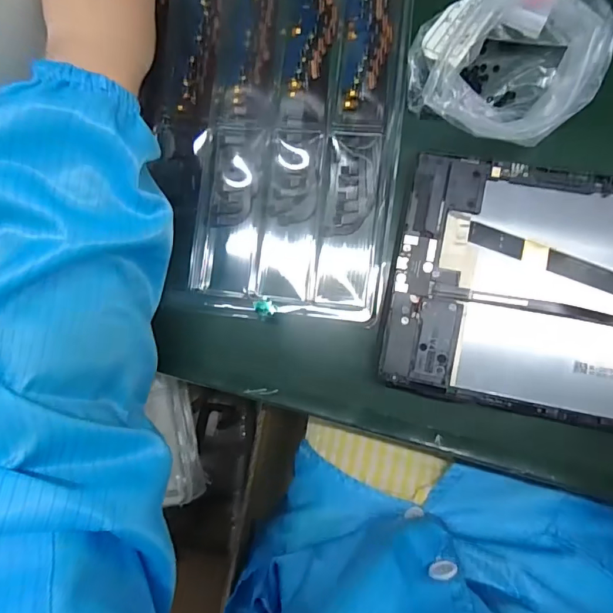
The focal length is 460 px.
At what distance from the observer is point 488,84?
0.32 m

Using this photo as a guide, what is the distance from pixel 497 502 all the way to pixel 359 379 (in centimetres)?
21.3

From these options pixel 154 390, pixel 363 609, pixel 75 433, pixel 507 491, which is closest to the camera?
pixel 75 433

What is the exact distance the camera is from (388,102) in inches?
12.72

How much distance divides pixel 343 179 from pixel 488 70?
0.13 m

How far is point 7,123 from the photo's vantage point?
0.747ft

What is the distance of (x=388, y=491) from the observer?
1.414ft

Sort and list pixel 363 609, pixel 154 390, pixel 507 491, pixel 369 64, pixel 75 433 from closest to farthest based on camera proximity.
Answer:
pixel 75 433
pixel 363 609
pixel 369 64
pixel 507 491
pixel 154 390

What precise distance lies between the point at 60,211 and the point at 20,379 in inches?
3.37

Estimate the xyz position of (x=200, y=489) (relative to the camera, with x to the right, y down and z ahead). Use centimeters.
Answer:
(-13.4, 23.2, 58.7)

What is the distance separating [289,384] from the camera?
0.33 metres

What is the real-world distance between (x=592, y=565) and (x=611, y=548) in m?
0.03

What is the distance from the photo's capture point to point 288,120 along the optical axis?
33.4 cm

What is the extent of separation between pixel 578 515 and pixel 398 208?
32.5 cm

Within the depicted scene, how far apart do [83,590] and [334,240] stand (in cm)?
23.9

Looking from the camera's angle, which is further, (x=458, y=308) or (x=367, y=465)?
(x=367, y=465)

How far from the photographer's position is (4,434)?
0.717ft

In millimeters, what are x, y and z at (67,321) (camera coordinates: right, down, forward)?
(-124, 8, 242)

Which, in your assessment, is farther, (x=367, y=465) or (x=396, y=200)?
(x=367, y=465)

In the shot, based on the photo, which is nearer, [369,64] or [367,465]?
[369,64]

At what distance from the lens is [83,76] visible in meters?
0.26

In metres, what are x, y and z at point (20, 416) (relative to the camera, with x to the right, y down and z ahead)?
(-0.132, 0.051, 0.215)

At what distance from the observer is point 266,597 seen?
1.603ft
